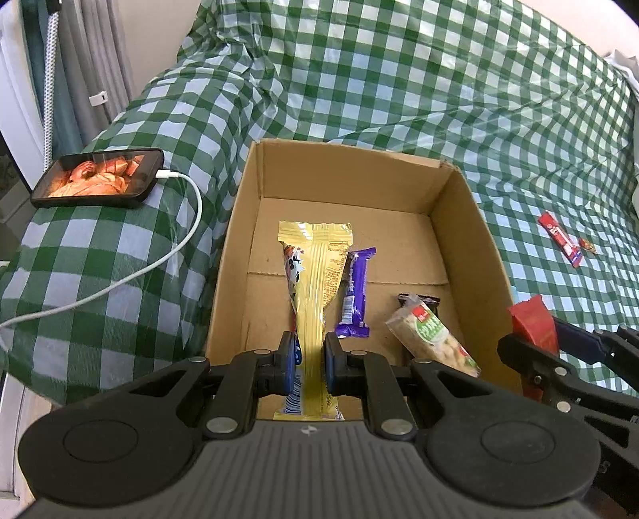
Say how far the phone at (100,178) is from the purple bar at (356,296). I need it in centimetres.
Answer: Estimated: 29.7 cm.
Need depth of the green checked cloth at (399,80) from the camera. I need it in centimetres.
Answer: The camera is 49.9 cm from the green checked cloth at (399,80).
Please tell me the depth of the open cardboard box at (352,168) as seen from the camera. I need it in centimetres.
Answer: That's 37.1 cm.
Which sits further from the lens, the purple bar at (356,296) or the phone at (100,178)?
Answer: The purple bar lies farther out.
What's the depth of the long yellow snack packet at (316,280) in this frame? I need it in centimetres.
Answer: Roughly 14.1 cm from the viewpoint.
